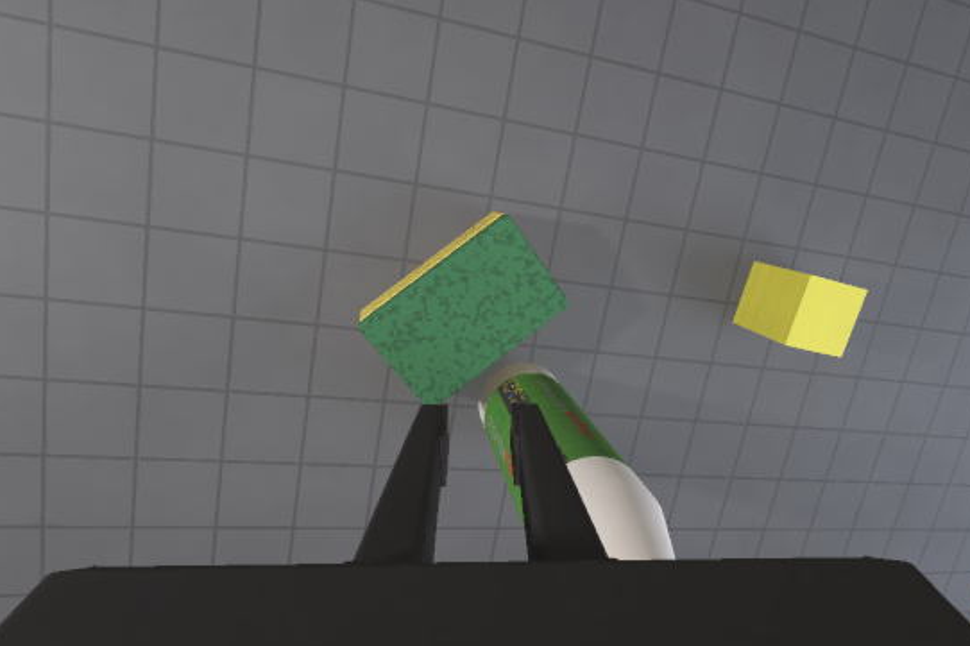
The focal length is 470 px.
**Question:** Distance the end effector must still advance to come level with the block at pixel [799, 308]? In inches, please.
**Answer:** Approximately 5.2 in.

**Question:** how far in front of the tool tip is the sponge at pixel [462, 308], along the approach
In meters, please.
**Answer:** Something like 0.110 m.

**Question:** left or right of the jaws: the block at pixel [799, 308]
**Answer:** That's right.

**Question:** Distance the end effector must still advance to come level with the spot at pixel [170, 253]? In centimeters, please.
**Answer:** It's 11.3 cm.

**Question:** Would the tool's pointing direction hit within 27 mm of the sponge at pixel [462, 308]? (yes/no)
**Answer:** yes

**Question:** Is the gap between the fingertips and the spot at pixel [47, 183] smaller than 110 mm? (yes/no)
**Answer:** no

